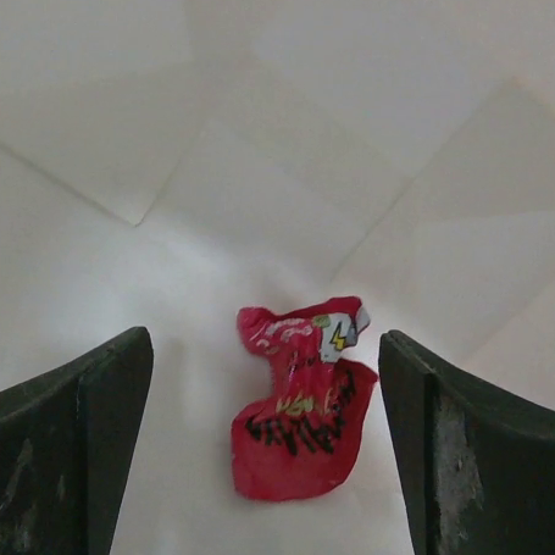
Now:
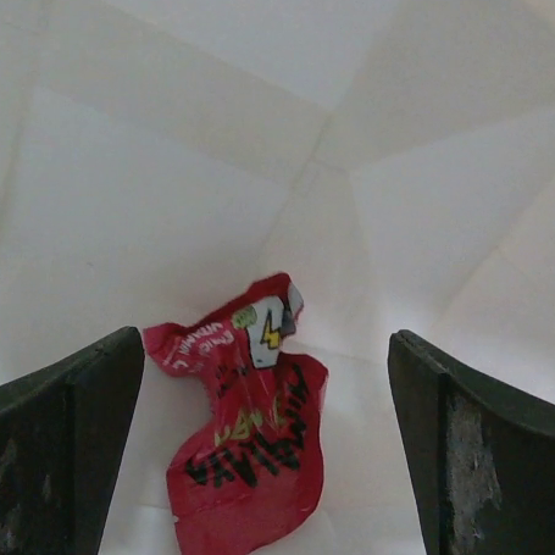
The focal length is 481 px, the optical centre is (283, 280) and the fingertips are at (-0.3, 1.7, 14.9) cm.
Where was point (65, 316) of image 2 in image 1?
[184, 287]
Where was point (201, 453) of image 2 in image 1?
[261, 415]
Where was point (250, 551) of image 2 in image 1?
[286, 500]
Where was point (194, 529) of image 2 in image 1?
[246, 470]
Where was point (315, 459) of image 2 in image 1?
[348, 449]
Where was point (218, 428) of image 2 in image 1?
[282, 398]
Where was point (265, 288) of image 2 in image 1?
[340, 304]
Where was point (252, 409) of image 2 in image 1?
[307, 395]
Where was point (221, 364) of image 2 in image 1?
[296, 349]
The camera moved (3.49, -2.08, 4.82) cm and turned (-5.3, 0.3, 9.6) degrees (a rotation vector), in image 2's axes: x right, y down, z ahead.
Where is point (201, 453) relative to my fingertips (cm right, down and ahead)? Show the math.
Same point in image 1: (261, 415)
Lens distortion: small
Without the rotation = (261, 415) rotated by (5.3, -0.3, -9.6) degrees = (278, 370)
Disparity in y = 370 - 453 = -83 px
Pixels from centre = 370 - 280 = 90 px
Depth = (focal length × move down - pixels from centre × move ahead) / disparity = (481 × (-2.08) - 90 × 4.82) / (-83) = (-1000.48 - 433.8) / (-83) = -1434.28 / (-83) = 17.3 cm
Right of the camera = (x - centre x) × depth / focal length = (201 - 283) × 17.3 / 481 = -2.9 cm
Down from the camera = (y - centre y) × depth / focal length = (453 - 280) × 17.3 / 481 = 6.2 cm
Offset = (right, down, depth) - fingertips = (-2.9, 6.2, 17.3) - (-0.3, 1.7, 14.9) = (-2.6, 4.5, 2.4) cm
Would the fingertips close on that exact spot? no
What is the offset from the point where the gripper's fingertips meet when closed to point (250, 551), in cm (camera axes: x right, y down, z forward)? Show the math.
Same point in image 1: (286, 500)
Lens distortion: small
Without the rotation = (286, 500) rotated by (5.3, -0.3, -9.6) degrees = (315, 445)
Disparity in y = 445 - 551 = -106 px
Pixels from centre = 445 - 280 = 165 px
Depth = (focal length × move down - pixels from centre × move ahead) / disparity = (481 × (-2.08) - 165 × 4.82) / (-106) = (-1000.48 - 795.3) / (-106) = -1795.78 / (-106) = 16.9 cm
Right of the camera = (x - centre x) × depth / focal length = (250 - 283) × 16.9 / 481 = -1.2 cm
Down from the camera = (y - centre y) × depth / focal length = (551 - 280) × 16.9 / 481 = 9.5 cm
Offset = (right, down, depth) - fingertips = (-1.2, 9.5, 16.9) - (-0.3, 1.7, 14.9) = (-0.9, 7.8, 2.0) cm
Would the fingertips close on that exact spot? no
